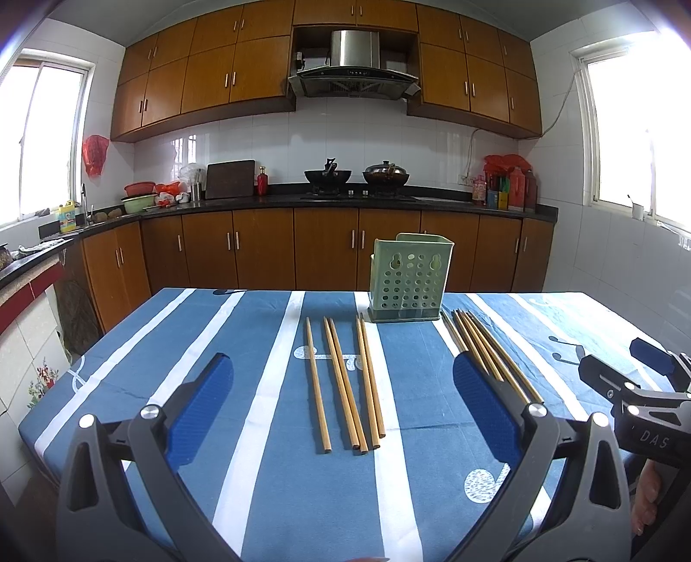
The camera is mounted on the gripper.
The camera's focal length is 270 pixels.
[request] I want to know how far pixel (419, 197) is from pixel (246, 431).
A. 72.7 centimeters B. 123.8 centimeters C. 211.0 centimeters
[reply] C. 211.0 centimeters
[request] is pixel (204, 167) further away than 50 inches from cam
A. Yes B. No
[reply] A. Yes
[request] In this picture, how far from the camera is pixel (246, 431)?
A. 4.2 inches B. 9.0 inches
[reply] B. 9.0 inches
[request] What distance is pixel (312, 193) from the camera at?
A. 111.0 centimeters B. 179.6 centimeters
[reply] B. 179.6 centimeters
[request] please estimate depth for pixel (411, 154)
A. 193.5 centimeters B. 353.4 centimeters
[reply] A. 193.5 centimeters
